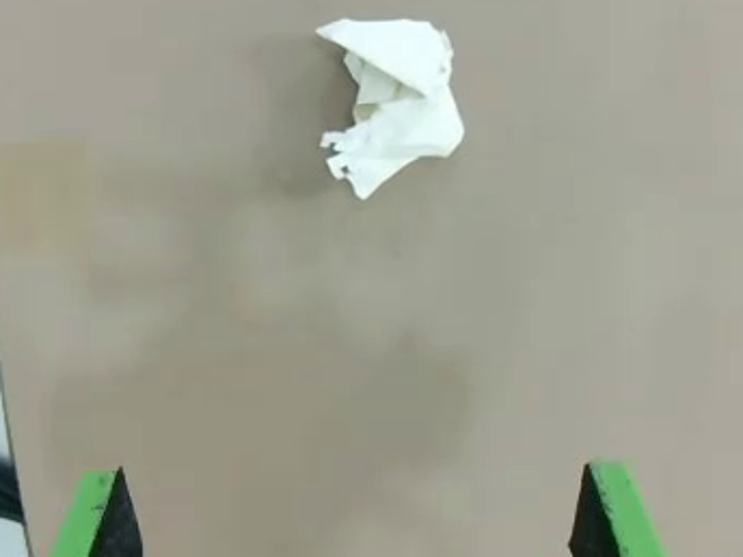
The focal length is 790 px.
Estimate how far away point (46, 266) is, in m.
0.282
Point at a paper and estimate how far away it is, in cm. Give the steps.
Pixel: (398, 61)
Edges: (389, 21), (392, 174)
Size in pixels = sqrt((392 - 389)**2 + (174 - 21)**2) = 153 px
Physical size ~ 5.6 cm
Depth = focal length * physical size / size in pixels = 790 * 5.6 / 153 = 28.9 cm
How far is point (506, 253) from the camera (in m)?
0.314
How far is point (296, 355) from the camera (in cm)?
29.9
